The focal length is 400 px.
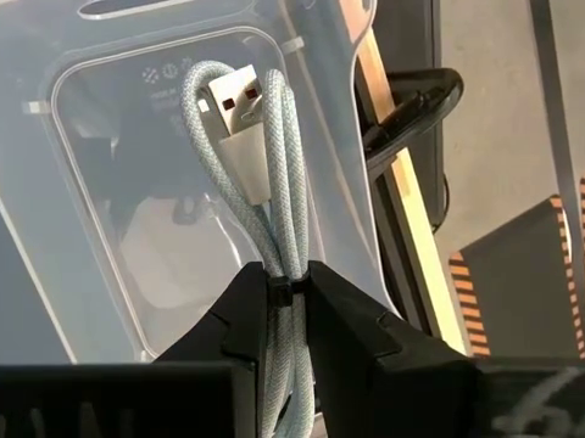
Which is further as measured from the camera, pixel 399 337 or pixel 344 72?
pixel 344 72

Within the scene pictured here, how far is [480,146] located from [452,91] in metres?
1.193

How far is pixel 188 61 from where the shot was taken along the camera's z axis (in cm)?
21.6

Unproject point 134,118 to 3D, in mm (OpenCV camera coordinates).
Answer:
(-86, -55, 210)

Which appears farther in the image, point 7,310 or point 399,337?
point 7,310

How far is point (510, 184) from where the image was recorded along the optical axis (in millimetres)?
1373

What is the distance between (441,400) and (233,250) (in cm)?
21.4

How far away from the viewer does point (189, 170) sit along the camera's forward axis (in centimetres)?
22.9

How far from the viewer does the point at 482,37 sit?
1195 mm

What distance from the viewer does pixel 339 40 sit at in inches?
9.27

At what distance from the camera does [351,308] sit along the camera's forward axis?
0.259ft

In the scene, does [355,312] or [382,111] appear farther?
[382,111]

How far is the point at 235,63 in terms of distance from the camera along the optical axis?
0.224 m

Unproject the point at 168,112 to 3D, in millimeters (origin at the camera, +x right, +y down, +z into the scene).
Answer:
(-69, -59, 216)

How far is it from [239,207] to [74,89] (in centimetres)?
15.3

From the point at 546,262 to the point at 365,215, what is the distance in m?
1.554

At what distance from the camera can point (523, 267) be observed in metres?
1.490

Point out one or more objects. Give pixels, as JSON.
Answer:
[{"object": "white braided USB cable", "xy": [255, 159]}]
